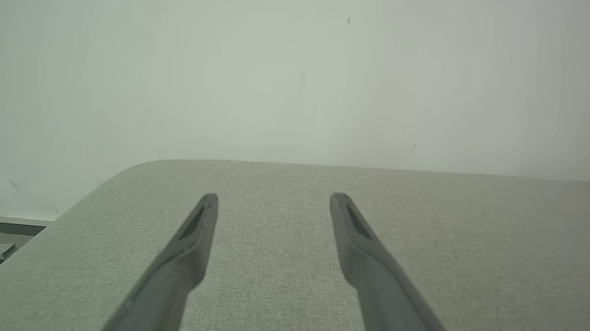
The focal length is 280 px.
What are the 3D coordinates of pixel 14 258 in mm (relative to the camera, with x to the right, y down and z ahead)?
(-315, 103, 267)

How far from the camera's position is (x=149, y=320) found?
0.057 m

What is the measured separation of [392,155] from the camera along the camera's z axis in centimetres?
67.9

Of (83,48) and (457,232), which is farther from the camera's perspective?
(83,48)

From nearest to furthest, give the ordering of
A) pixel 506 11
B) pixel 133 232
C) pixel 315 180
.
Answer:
pixel 133 232 < pixel 315 180 < pixel 506 11

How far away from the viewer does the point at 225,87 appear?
0.619 meters

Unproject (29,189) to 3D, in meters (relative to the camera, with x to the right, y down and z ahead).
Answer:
(-0.739, 0.061, 0.692)

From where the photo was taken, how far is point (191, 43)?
58.9 cm

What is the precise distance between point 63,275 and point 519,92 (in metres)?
0.850

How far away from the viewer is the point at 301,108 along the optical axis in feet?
2.093

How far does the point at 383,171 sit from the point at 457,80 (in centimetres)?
29.7

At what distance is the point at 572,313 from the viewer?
0.234m

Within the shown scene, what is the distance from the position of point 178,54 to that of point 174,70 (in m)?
0.036

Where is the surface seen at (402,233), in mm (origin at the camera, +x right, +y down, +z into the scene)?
(120, 77, 315)

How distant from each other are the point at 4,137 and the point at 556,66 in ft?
4.271

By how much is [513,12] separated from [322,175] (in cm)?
50.9

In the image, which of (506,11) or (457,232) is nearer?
(457,232)

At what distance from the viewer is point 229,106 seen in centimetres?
63.2

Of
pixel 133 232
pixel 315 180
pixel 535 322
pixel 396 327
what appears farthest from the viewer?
pixel 315 180

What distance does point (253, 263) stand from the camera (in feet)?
0.862

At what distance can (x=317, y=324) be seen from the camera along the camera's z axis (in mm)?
212

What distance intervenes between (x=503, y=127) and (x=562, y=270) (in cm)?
47.0

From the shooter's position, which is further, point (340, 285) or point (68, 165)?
point (68, 165)
